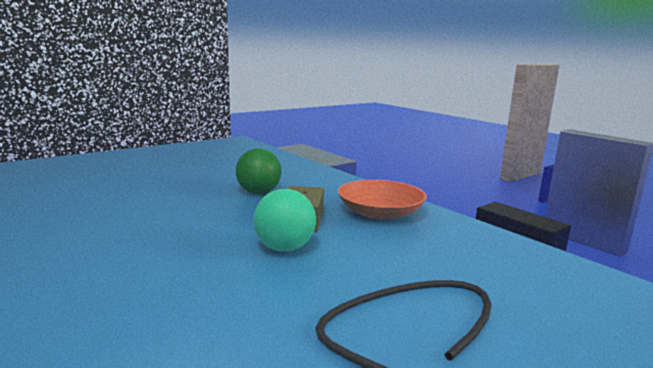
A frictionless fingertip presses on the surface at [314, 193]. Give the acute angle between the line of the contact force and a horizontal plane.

approx. 90 degrees

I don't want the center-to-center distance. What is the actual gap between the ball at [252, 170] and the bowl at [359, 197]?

approx. 8 centimeters

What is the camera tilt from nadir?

approx. 73 degrees

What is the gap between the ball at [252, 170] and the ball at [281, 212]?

approx. 11 centimeters

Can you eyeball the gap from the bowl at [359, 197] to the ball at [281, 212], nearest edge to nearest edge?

approx. 7 centimeters

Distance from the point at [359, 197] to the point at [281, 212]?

approx. 18 centimeters

